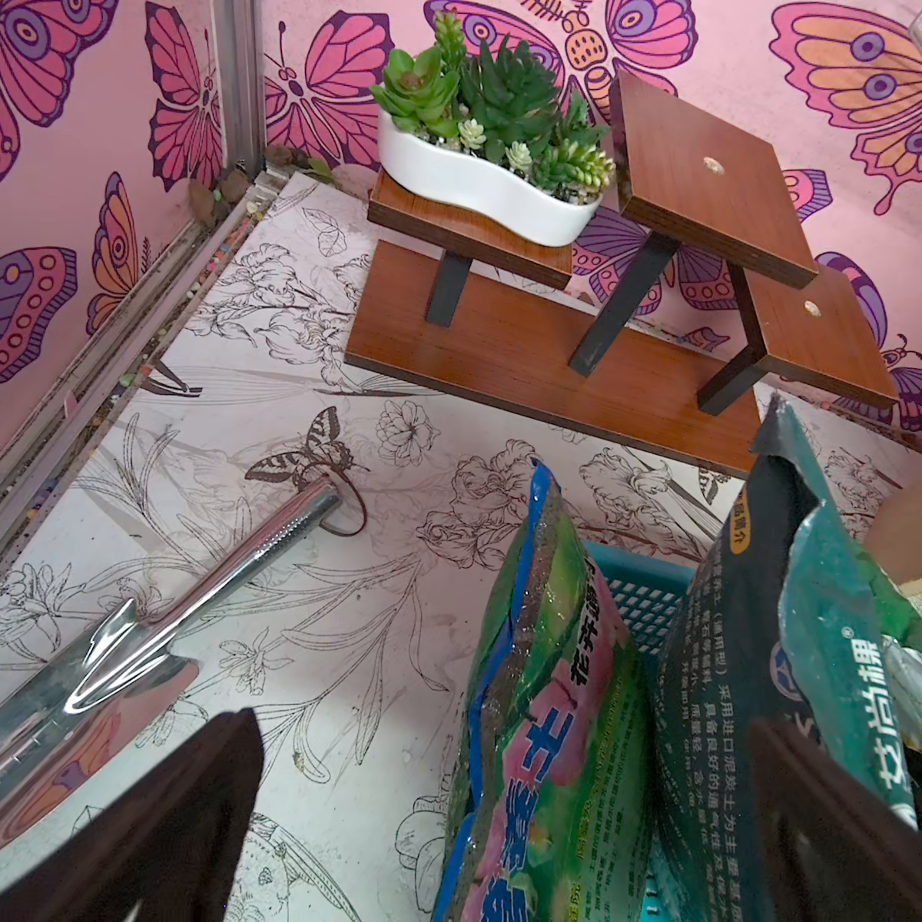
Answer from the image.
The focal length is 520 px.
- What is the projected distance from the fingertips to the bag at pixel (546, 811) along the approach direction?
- About 6.8 centimeters, forward only.
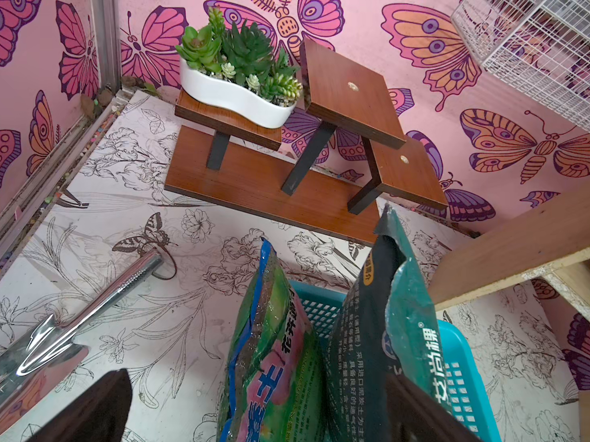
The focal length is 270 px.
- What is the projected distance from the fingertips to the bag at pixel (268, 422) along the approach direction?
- About 6.9 centimeters, forward only.
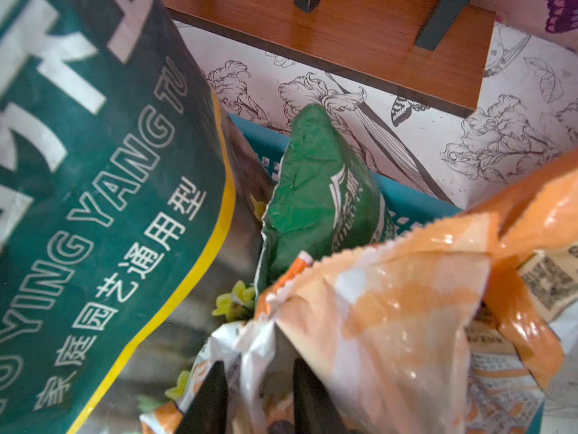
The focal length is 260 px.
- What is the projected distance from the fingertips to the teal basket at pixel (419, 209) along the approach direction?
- About 11.3 centimeters, forward only.
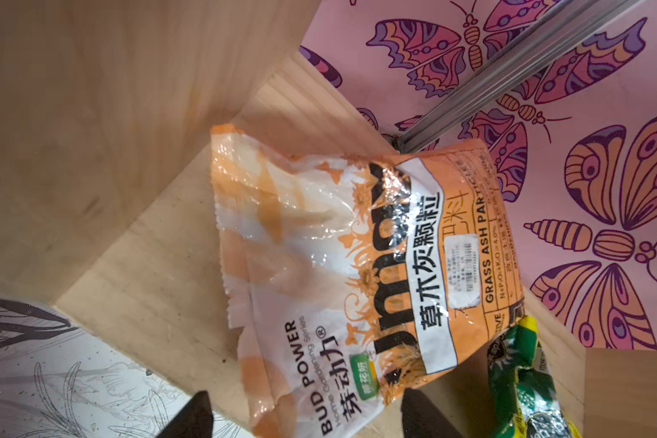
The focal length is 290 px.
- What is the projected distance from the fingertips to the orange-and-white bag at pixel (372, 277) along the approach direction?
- About 6.0 centimeters, forward only.
